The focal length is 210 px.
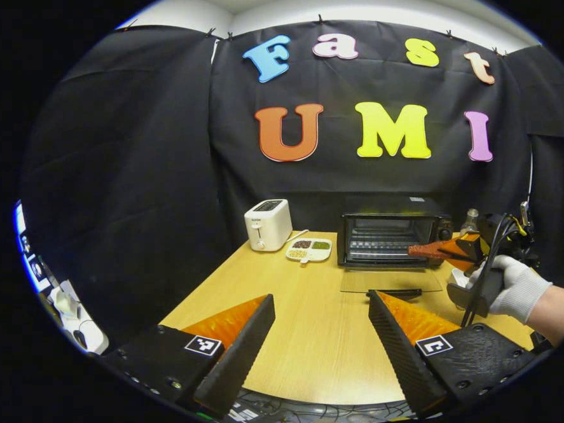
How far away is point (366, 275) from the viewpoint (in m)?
0.525

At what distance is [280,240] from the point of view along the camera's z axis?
73.5 centimetres

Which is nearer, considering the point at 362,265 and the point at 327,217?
the point at 362,265

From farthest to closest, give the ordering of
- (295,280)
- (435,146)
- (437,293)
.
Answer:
(435,146), (295,280), (437,293)

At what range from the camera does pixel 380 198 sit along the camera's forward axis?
63.6cm

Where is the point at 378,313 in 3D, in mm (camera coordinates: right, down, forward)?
(62, 81, 112)

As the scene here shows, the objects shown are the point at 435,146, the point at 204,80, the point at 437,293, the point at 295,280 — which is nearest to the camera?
the point at 437,293

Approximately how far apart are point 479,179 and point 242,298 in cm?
113.6

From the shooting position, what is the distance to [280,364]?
28.7 centimetres

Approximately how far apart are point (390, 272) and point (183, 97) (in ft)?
3.836

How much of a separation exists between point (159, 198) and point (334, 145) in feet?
2.638

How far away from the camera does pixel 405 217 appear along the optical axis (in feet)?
1.508

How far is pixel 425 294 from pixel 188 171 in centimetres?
103.0

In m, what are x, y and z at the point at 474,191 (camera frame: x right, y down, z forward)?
(0.901, -0.115, 0.638)

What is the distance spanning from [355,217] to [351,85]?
0.718 meters

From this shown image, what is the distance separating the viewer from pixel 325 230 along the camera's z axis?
35.73 inches

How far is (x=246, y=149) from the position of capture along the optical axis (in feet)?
2.953

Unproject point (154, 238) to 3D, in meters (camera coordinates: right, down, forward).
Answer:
(-0.569, 0.126, 0.762)

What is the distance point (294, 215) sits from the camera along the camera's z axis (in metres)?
0.934

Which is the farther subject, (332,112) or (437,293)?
(332,112)

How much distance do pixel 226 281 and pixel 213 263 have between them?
1.574 feet

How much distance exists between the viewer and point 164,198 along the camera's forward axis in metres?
0.784

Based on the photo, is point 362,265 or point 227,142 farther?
point 227,142
